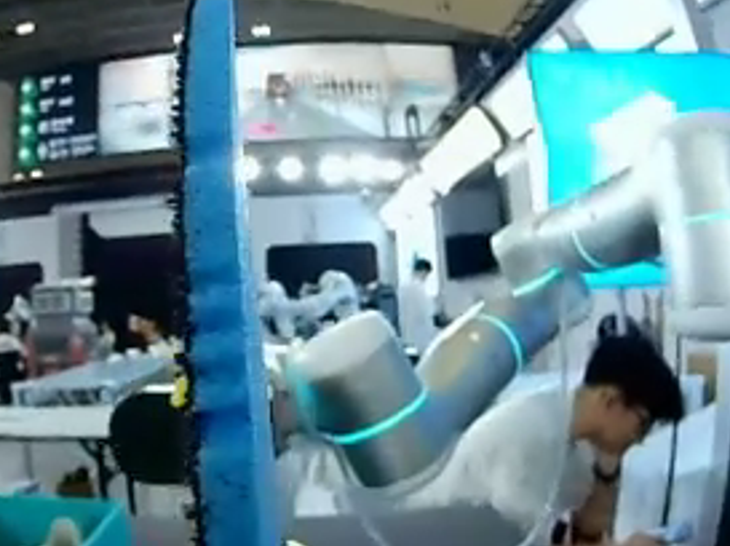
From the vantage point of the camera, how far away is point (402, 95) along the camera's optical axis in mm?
6471

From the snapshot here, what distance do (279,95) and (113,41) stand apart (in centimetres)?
221.4

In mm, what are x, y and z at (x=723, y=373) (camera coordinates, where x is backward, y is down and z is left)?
(-1766, 321, -1342)

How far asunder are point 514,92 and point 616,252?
16.684 ft

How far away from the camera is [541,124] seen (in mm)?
1410

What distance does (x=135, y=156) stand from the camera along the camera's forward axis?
6.340 metres

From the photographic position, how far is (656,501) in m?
1.715

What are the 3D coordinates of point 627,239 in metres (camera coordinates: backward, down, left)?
(-0.503, -0.036, -0.253)

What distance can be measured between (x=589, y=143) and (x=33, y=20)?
636.8 cm

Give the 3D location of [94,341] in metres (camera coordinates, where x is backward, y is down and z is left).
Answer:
(-5.775, 0.734, 2.998)

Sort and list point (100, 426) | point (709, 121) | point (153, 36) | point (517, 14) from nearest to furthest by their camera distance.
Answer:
point (709, 121) → point (100, 426) → point (517, 14) → point (153, 36)

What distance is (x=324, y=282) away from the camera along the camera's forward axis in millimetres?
3788

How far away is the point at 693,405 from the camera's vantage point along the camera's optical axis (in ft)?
7.417

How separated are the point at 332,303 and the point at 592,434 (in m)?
2.522

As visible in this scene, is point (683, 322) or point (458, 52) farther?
point (458, 52)

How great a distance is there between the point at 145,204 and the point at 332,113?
2.522 meters

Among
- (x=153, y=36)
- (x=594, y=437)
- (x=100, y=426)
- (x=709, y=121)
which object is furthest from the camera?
(x=153, y=36)

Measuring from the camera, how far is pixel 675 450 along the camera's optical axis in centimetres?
171.8

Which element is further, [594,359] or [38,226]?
[38,226]

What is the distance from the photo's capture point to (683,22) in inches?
66.79

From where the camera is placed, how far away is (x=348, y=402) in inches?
19.78

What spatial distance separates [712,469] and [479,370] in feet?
5.593
